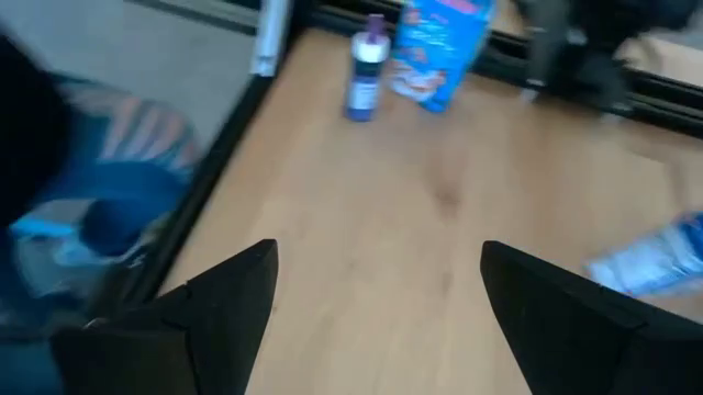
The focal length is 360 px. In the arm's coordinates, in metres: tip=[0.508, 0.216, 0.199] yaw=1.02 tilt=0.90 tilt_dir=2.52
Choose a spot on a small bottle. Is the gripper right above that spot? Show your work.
Small bottle: pixel (655, 267)
Spot straight below the gripper: (338, 348)
Gap right in the picture ≈ 0.240 m
Gap up in the picture ≈ 0.052 m
Picture right, in the arm's axes = (cos(yaw), sin(yaw)) = (cos(1.02), sin(1.02)) = (0.523, 0.852)
Picture up, in the arm's axes = (-sin(yaw), cos(yaw)) = (-0.852, 0.523)
Move = gap right × picture right + gap up × picture up = 0.240 × (0.523, 0.852) + 0.052 × (-0.852, 0.523) = (0.081, 0.232) m
New position = tip + move = (0.508, 0.216) + (0.081, 0.232) = (0.589, 0.448) m
Length of the move = √(0.081² + 0.232²) = 0.246 m
Lined up (within 0.02 m)? 0.246 ≥ 0.02, so no
